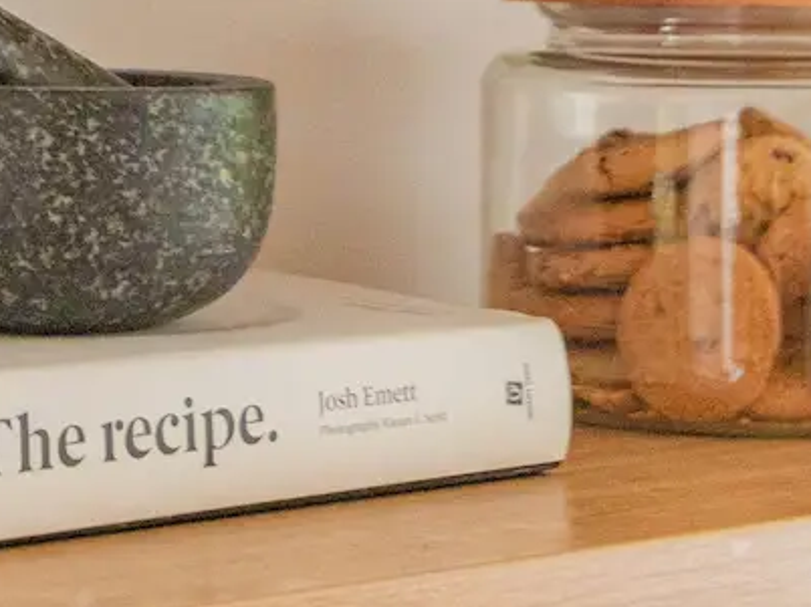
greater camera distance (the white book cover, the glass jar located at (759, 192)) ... The glass jar.
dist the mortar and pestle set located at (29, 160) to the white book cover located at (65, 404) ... 0.08 m.
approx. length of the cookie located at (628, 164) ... 0.07 m.
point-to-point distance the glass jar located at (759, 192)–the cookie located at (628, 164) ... 0.04 m.
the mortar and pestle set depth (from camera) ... 1.05 m.
